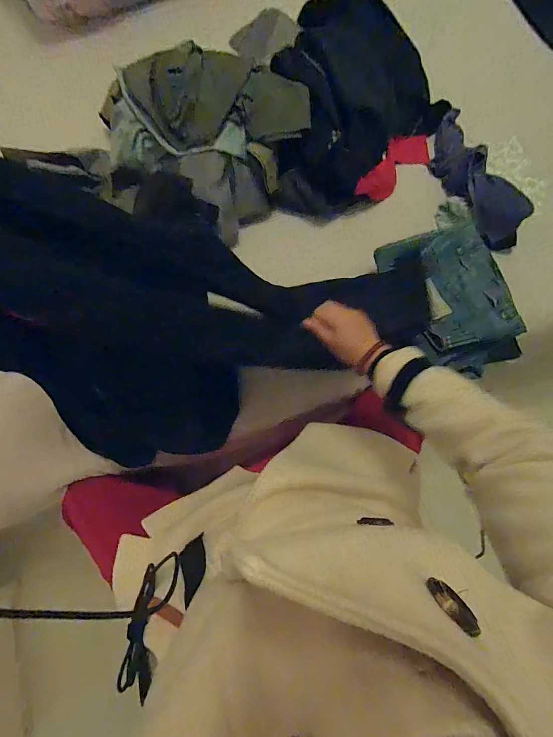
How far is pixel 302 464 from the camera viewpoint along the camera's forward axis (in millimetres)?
513

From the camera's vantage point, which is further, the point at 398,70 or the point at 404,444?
the point at 398,70

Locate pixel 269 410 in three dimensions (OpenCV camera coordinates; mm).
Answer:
(-14, 82, 668)

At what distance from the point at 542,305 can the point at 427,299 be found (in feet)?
2.223

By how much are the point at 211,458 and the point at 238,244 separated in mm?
440

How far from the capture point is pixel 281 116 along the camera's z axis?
686mm

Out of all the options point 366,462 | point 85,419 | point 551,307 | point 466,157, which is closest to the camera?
point 366,462

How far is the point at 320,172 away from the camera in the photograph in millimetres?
736

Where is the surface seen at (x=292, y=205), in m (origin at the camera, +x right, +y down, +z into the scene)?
(0.034, -0.351, 0.747)

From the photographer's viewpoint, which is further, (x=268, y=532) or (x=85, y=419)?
(x=85, y=419)

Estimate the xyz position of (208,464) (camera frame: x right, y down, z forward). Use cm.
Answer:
(-12.8, 18.0, 65.4)

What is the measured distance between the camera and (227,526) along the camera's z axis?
453mm

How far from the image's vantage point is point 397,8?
1.087 m

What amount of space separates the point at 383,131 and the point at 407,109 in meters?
0.110

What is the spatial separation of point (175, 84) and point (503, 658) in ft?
2.935

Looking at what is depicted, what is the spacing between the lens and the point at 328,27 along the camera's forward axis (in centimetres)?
82.6

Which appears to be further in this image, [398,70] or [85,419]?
[398,70]

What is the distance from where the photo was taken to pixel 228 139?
678mm

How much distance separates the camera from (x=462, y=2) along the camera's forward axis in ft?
3.162

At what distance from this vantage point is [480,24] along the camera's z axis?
3.114ft

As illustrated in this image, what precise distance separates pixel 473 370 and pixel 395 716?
24.37 inches

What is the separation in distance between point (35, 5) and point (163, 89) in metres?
0.664

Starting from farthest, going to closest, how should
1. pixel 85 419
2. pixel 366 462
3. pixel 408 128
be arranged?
1. pixel 408 128
2. pixel 85 419
3. pixel 366 462
